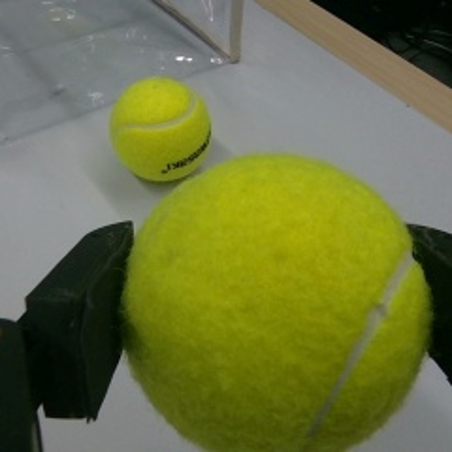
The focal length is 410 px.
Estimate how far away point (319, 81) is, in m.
0.380
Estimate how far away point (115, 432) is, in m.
0.195
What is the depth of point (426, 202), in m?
0.300
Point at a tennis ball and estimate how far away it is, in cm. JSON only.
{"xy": [275, 294], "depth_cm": 6.8}
